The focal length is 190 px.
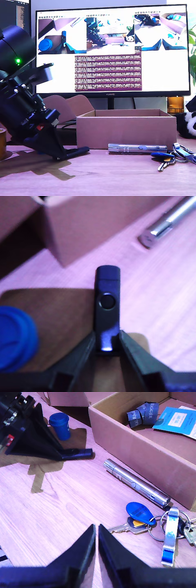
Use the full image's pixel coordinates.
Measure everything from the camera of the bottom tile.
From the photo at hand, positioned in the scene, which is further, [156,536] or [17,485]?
[17,485]

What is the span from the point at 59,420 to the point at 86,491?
0.486 ft

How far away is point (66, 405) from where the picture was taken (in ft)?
1.221

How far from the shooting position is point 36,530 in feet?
0.821

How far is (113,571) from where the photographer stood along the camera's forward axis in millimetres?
78

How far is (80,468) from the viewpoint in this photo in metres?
0.310

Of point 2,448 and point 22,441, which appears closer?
point 2,448

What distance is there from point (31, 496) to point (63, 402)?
0.211 m

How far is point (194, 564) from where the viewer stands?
0.198m

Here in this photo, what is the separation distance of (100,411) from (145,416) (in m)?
0.092

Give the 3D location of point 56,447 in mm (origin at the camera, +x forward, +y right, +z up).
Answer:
(324, -73, 76)

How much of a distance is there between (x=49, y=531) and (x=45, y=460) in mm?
145

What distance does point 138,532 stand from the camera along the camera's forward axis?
0.226 meters

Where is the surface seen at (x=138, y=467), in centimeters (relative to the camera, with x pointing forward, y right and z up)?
(27.3, 5.9, 3.3)

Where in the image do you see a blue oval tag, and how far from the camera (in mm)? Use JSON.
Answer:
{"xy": [140, 512], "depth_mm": 233}

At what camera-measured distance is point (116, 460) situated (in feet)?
1.017

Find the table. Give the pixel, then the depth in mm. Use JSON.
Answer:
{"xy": [53, 510], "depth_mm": 266}

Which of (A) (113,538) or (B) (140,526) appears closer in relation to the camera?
(A) (113,538)

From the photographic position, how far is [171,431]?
324mm
